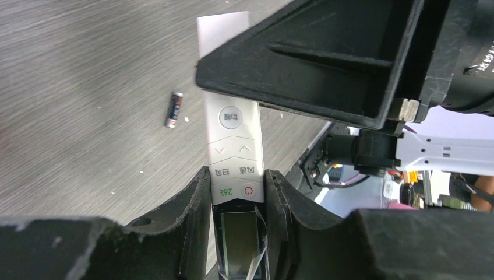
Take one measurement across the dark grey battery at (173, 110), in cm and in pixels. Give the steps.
True size ~ 4.3 cm
Edge pixels: (169, 128), (178, 92)
Apparent size = sqrt((178 - 169)**2 + (128 - 92)**2) = 37 px
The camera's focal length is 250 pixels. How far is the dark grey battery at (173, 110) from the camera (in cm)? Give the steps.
Distance = focal length * true size / apparent size = 250 * 4.3 / 37 = 29.1 cm
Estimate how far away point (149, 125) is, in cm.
27.8
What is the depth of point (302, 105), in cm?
10.5
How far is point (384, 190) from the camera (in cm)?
82.3
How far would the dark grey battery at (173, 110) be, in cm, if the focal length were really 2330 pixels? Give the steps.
Distance = focal length * true size / apparent size = 2330 * 4.3 / 37 = 270.8 cm
